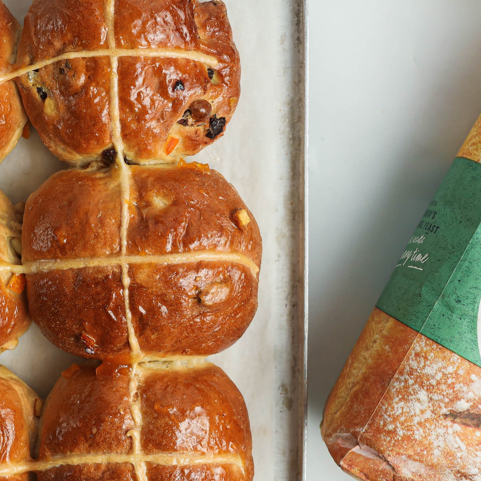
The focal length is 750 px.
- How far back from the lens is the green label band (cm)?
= 27.8
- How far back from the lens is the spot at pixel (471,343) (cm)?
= 27.6
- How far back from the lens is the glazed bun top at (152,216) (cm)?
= 27.0
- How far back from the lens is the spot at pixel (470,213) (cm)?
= 28.0
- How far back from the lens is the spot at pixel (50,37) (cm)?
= 27.5
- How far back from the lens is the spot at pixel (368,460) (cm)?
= 28.6
